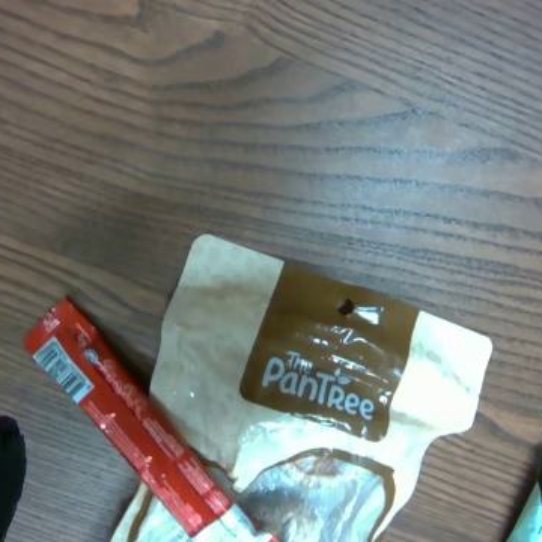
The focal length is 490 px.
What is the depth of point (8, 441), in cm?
9.1
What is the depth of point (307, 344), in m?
0.222
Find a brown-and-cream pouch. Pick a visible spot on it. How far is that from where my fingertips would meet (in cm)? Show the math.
Where the fingertips would meet: pixel (269, 445), depth ≈ 9.5 cm
Brown-and-cream pouch: pixel (313, 377), depth ≈ 22.0 cm
Ahead = object depth − fingertip depth = 22.0 − 9.5 = 12.5 cm
Right of the fingertips ≈ 1.9 cm
Down from the fingertips ≈ 1.3 cm
Distance = √(ahead² + right² + down²) = √(12.5² + 1.9² + 1.3²) = 12.7 cm
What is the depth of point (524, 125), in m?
0.227
